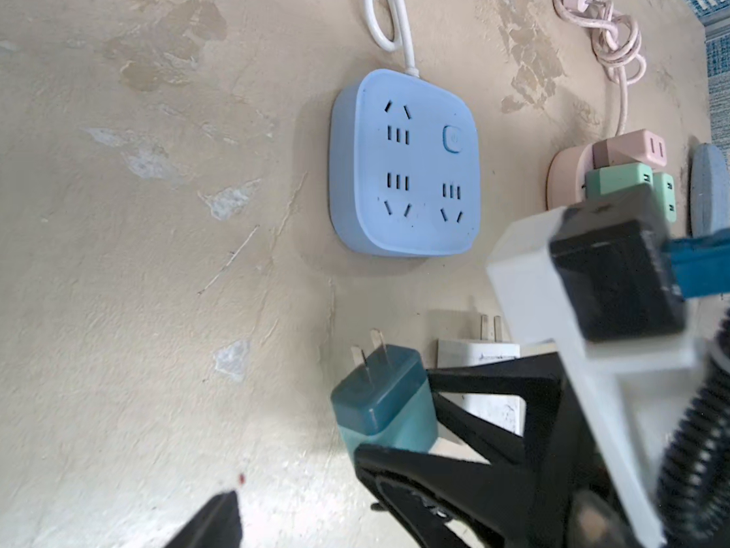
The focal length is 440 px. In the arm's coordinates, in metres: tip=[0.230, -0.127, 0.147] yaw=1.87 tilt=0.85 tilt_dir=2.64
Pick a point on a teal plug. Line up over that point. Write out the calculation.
Teal plug: pixel (380, 398)
Going straight down, the gripper lands at: (208, 357)
Error right in the picture ≈ 0.050 m
Error up in the picture ≈ -0.012 m
Picture right, in the arm's axes = (cos(yaw), sin(yaw)) = (cos(1.87), sin(1.87)) = (-0.295, 0.956)
Picture up, in the arm's axes = (-sin(yaw), cos(yaw)) = (-0.956, -0.295)
Move = error right × picture right + error up × picture up = 0.050 × (-0.295, 0.956) + (-0.012) × (-0.956, -0.295) = (-0.003, 0.051) m
New position = tip + move = (0.230, -0.127) + (-0.003, 0.051) = (0.227, -0.076) m
Length of the move = √((-0.003)² + 0.051²) = 0.051 m
Already lined up (within 0.02 m)? 0.051 ≥ 0.02, so no
